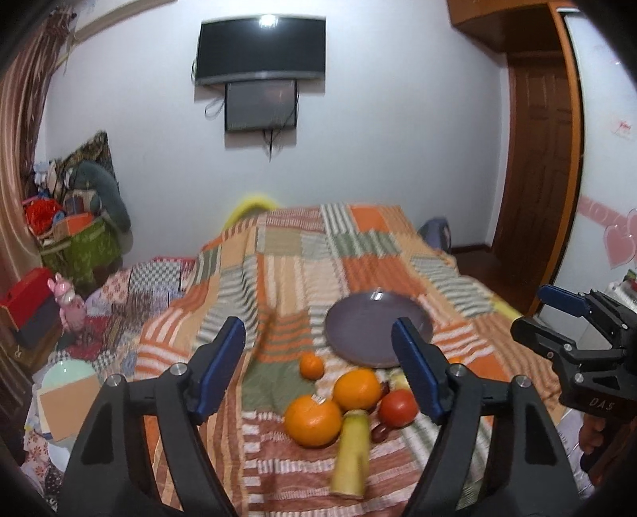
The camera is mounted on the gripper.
please estimate depth for the spot at 475,233
[meters] -> 2.0 m
How far does the camera sit from the spot at 457,229, in meters? -> 1.9 m
Is the spot at 411,409 more distant from the camera than 0.4 m? -> nope
0.5 m — is the spot at 217,94 closer than that to the camera? -> nope
From this vantage point, how far off is the spot at 331,111, in meters? -> 1.3 m
From where the camera sits, does the spot at 466,198 lie nearer than the spot at 339,369? -> nope
